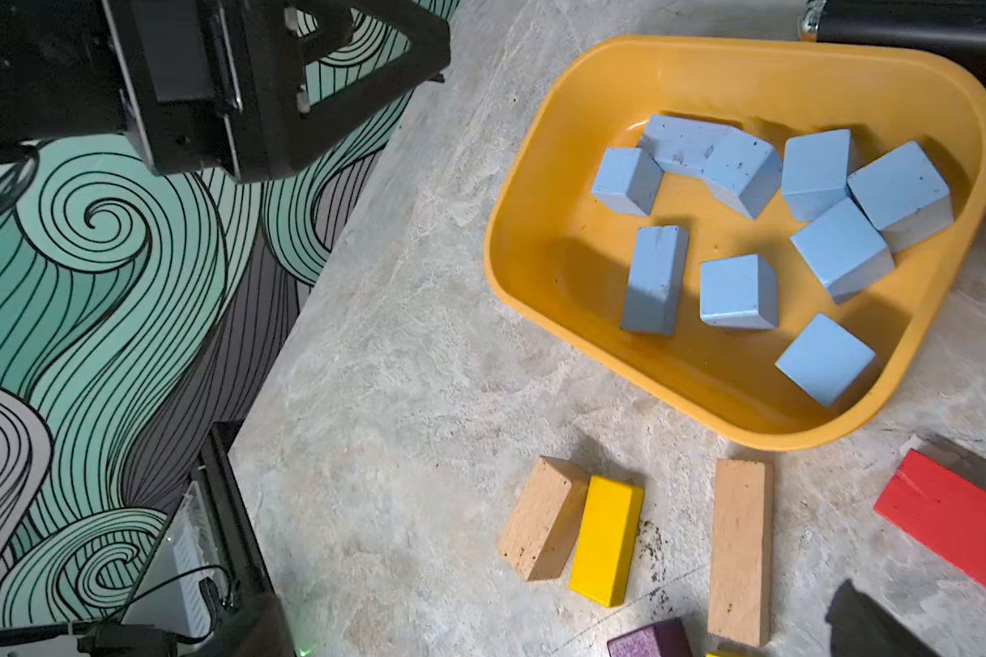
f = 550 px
The close yellow block at (610, 520) is the target. Which way does the yellow plastic bin at (783, 88) have to move in the image to reach it, right or left? -> left
To get the close yellow block at (610, 520) over to the blue block at (826, 358), would it have to go right or left in the image? -> right
What displacement of the matte pale-blue brick at (740, 291), in camera-frame left/right, up/down and forward/back, would make it coincide with the yellow plastic bin at (783, 88)? -> 0.026 m right, 0.097 m up, 0.010 m forward
If you start at the matte pale-blue brick at (740, 291) and move toward the close yellow block at (610, 520) in the picture, do you go down or up? -> down
Would a finger opening of 0.08 m be wide enough for the matte pale-blue brick at (740, 291)? -> yes
As seen in the frame, should the blue block at (826, 358) be carried up or down to reach the yellow plastic bin at (783, 88)? -> up
